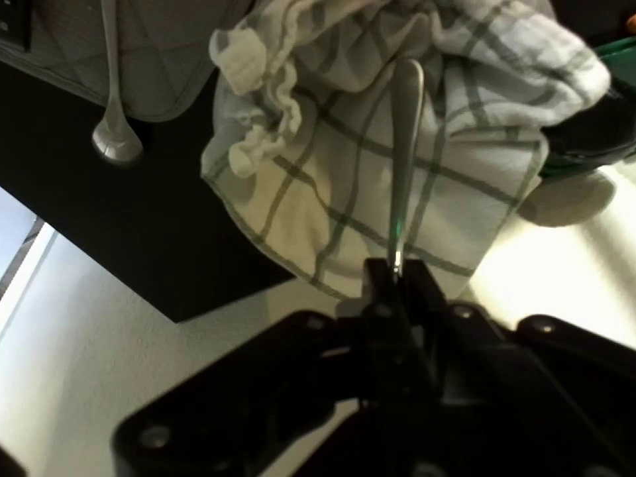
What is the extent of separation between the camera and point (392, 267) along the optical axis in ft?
0.561

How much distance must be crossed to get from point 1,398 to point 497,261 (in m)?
0.582

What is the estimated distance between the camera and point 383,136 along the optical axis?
215 mm

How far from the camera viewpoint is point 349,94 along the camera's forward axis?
219 mm

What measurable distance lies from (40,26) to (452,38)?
22.1 cm

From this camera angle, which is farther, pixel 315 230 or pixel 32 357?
pixel 32 357

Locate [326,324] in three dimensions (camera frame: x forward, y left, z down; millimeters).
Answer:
(121, -2, 22)

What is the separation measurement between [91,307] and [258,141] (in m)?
0.505

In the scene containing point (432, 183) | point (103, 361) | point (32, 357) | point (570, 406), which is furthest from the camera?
point (32, 357)

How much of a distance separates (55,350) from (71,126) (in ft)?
1.214

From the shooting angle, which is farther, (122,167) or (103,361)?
(103,361)

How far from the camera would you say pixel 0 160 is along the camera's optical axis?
1.107 feet

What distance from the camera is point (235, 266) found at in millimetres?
426

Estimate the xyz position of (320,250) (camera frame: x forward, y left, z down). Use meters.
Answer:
(0.227, -0.001, 0.006)

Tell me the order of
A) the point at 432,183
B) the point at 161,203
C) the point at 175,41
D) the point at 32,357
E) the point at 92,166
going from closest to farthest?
1. the point at 432,183
2. the point at 175,41
3. the point at 92,166
4. the point at 161,203
5. the point at 32,357

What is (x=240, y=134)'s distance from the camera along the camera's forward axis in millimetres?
186

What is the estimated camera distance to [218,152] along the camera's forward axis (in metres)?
0.186

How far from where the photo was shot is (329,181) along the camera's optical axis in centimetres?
23.2

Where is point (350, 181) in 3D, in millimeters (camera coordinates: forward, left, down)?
(227, -15, -26)

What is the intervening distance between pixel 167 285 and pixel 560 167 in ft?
1.100

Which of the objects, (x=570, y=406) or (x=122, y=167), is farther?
(x=122, y=167)

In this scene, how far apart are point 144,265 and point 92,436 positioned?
175 mm

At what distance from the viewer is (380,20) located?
196 mm
